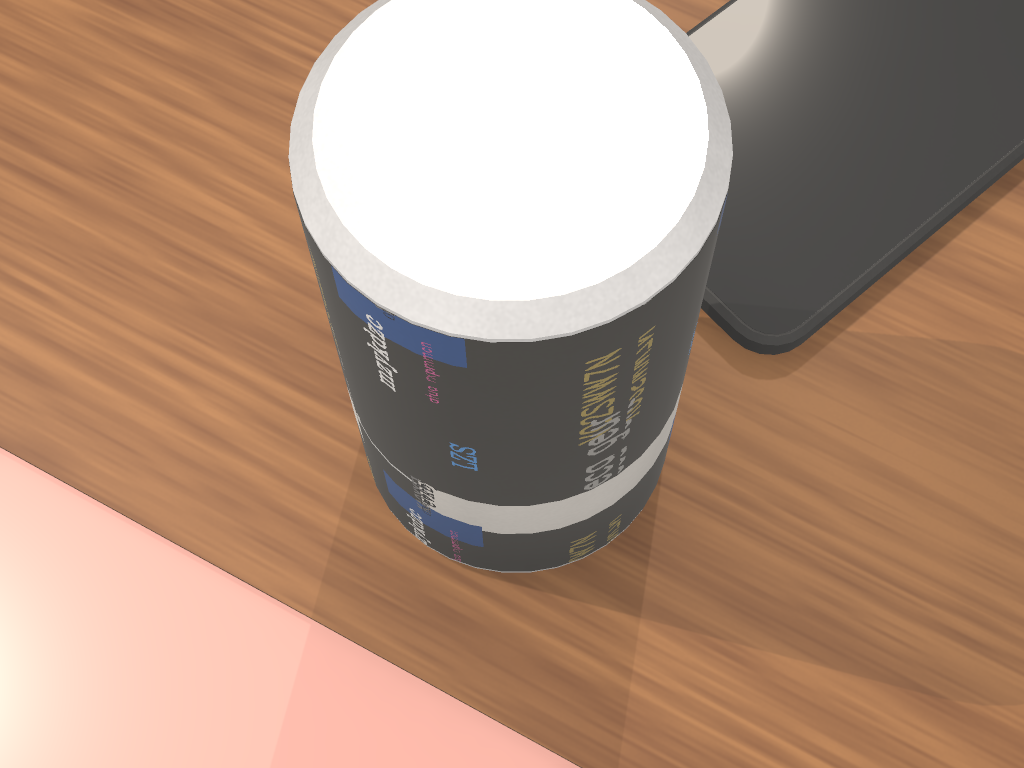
Of the can at (512,258) and the spot at (770,338), the camera is closer to the can at (512,258).
Of the spot at (349,309) and the spot at (943,142), the camera is closer to the spot at (349,309).
Of the spot at (40,371) and the spot at (300,117), the camera is closer to the spot at (300,117).
